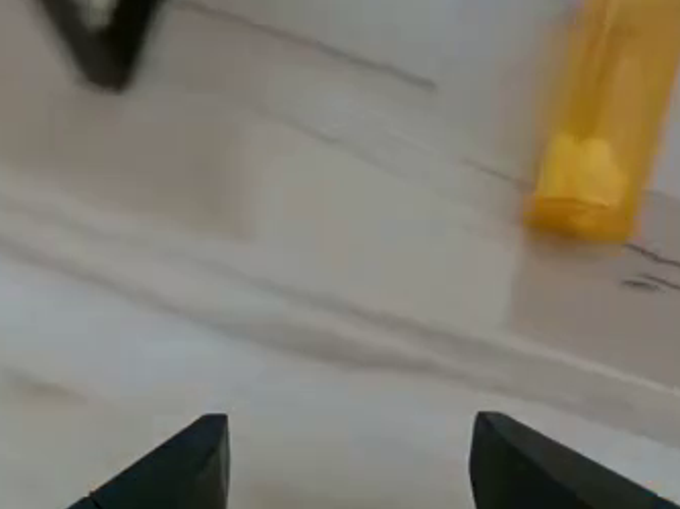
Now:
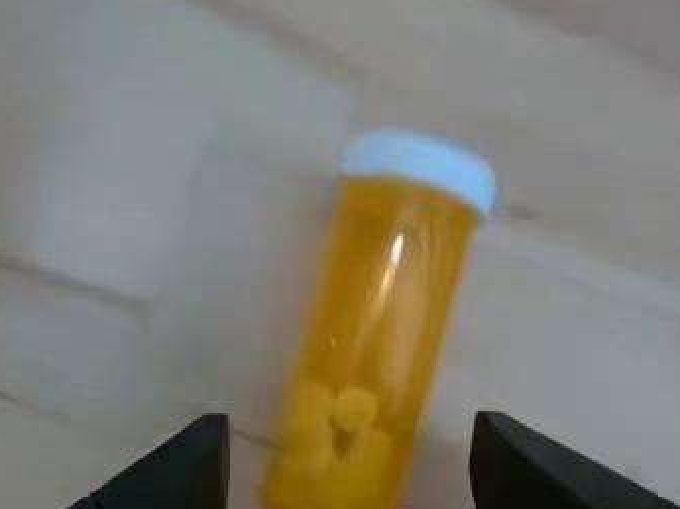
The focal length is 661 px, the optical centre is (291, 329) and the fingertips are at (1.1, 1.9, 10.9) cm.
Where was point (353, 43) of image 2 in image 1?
out of view
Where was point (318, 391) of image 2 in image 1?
[564, 140]
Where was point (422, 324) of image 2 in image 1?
[649, 92]
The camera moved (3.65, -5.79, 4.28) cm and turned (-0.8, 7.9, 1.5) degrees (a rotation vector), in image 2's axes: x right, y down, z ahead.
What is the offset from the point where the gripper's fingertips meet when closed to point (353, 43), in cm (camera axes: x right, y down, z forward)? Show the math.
Same point in image 1: out of view, so can't triangulate
Estimated depth ~ 12.4 cm
Right of the camera = (x - centre x) * depth / focal length = (353 - 291) * 12.4 / 661 = 1.2 cm
Down from the camera = (y - centre y) * depth / focal length = (43 - 329) * 12.4 / 661 = -5.4 cm
From the fingertips = (right, down, depth) - fingertips = (1.2, -5.4, 12.4) - (1.1, 1.9, 10.9) = (0.1, -7.3, 1.5) cm
Would the fingertips close on that exact spot? no
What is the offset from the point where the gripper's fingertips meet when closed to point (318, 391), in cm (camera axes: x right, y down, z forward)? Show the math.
Same point in image 1: (564, 140)
Lens distortion: small
Corrected for the turn = (564, 140) rotated by (0.8, -7.9, -1.5) degrees = (458, 133)
Parallax in y = 133 - 391 = -258 px
Pixels from centre = 133 - 329 = -196 px
Depth = (focal length * move down - pixels from centre * move ahead) / parallax = (661 * (-5.79) - (-196) * 4.28) / (-258) = (-3827.19 - (-838.88)) / (-258) = -2988.31 / (-258) = 11.6 cm
Right of the camera = (x - centre x) * depth / focal length = (318 - 291) * 11.6 / 661 = 0.5 cm
Down from the camera = (y - centre y) * depth / focal length = (391 - 329) * 11.6 / 661 = 1.1 cm
From the fingertips = (right, down, depth) - fingertips = (0.5, 1.1, 11.6) - (1.1, 1.9, 10.9) = (-0.6, -0.8, 0.7) cm
Would the fingertips close on that exact spot? maybe
